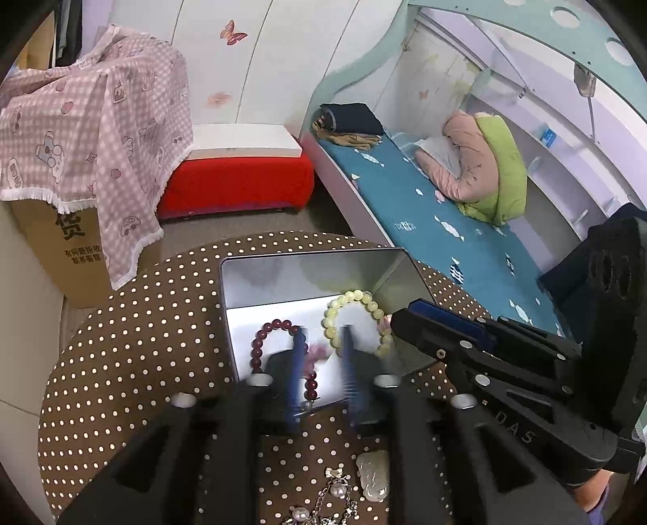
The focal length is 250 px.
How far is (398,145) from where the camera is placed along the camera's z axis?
142.9 cm

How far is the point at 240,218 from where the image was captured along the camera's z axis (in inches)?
47.85

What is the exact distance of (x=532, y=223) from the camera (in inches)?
47.76

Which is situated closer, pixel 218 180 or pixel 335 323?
pixel 335 323

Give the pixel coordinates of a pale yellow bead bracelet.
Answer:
(357, 297)

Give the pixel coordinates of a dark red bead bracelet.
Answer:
(259, 343)

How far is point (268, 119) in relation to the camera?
1161mm

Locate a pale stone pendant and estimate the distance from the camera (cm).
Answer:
[374,477], 13.4 cm

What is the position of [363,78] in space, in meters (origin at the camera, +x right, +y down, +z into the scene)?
(0.219, -1.092, 1.098)

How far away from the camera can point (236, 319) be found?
0.184 m

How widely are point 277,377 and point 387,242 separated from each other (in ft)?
2.636

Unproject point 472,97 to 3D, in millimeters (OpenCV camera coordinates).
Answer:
(1127, -1315, 1310)

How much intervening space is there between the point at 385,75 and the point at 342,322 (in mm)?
1540

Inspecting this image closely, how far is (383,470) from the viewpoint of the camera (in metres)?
0.140

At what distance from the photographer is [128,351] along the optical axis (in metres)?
0.139

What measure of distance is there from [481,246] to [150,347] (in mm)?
1263

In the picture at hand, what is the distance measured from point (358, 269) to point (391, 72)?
1.532 m

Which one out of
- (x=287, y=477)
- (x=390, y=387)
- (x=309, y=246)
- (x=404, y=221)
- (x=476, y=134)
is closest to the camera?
(x=390, y=387)

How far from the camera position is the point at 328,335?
19.9 cm

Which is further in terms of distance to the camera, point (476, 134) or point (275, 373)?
point (476, 134)
